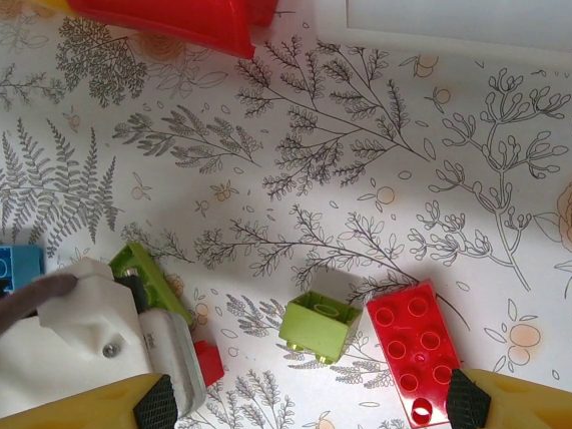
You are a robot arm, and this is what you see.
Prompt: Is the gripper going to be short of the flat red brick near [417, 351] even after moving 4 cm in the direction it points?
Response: Yep.

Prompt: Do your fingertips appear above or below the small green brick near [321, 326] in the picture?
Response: Below.

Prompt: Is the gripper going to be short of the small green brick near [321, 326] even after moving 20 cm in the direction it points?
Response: Nope.

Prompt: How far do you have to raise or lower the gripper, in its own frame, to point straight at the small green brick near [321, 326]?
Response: Down: 4.2 cm.

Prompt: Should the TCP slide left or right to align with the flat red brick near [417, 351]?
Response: Right.

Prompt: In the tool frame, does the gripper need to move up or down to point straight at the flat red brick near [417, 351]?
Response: Down.

